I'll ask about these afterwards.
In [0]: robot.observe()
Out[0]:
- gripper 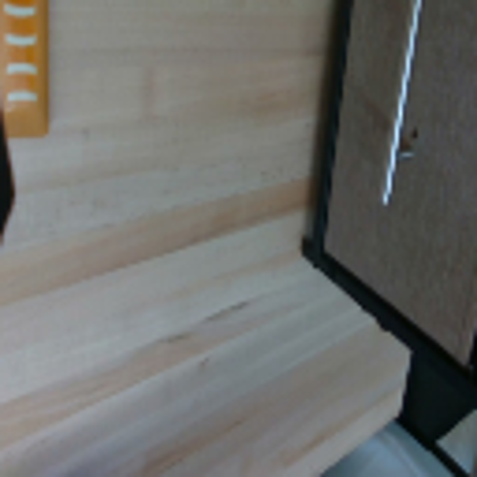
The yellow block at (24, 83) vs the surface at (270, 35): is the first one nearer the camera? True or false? True
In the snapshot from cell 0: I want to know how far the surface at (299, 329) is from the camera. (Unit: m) 0.65
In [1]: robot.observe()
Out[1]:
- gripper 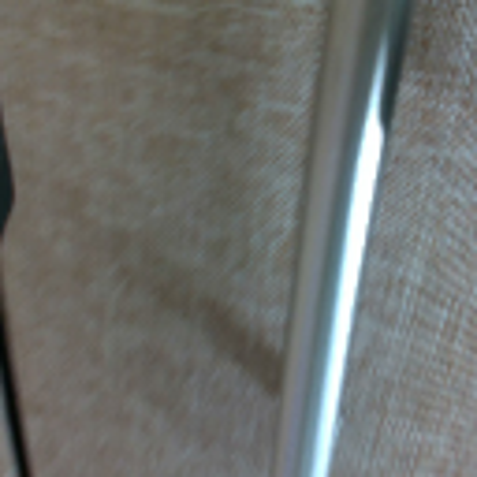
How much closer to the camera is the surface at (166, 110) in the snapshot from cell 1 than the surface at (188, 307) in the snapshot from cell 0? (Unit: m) 0.41
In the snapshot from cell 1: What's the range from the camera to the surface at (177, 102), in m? 0.11
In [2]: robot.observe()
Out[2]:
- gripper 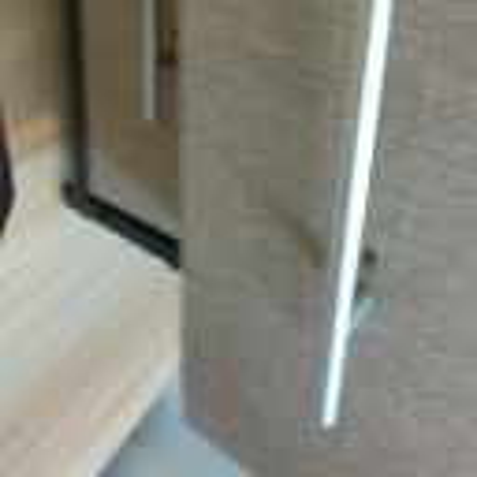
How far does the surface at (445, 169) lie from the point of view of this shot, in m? 0.18
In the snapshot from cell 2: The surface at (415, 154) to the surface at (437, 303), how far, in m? 0.05
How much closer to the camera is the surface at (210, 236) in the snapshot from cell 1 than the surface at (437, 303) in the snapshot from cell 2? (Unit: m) 0.08
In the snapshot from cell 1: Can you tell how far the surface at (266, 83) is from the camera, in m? 0.10
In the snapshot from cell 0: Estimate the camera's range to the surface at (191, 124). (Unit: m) 0.46
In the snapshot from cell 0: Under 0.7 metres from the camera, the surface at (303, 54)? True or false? True
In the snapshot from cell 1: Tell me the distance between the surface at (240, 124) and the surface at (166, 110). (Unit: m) 0.02
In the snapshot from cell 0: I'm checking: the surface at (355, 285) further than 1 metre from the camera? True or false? False
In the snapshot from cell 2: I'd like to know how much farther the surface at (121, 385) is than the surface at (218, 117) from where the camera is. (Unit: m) 0.43
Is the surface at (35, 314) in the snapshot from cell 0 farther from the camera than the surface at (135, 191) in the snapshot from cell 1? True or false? True
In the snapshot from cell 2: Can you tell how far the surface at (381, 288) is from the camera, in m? 0.21
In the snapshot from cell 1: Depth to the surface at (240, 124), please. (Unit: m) 0.11
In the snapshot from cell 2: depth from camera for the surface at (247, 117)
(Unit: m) 0.22
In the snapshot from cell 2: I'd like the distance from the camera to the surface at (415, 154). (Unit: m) 0.19
